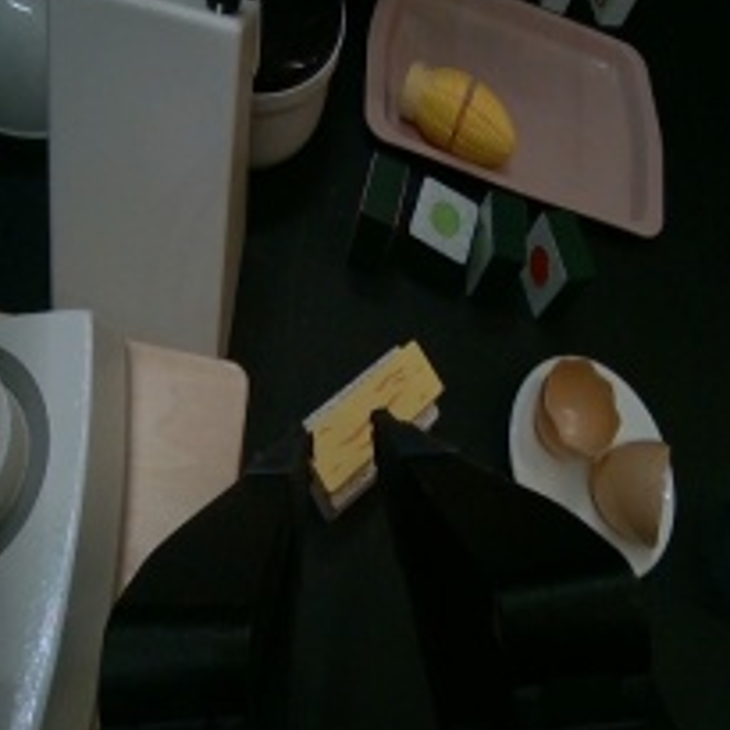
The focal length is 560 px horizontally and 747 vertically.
What distance is the pink tray at (607,112) from the camera at (cm)? Digits only.
42.4

What's the distance from my viewpoint to pixel (44,642) (cm)? Digits only.
10.9

How far back from the lens is the white plate at (543,468) (cm)? Digits only.
30.1

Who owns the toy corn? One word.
Unknown

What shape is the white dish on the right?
Oval

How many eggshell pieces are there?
Two pieces

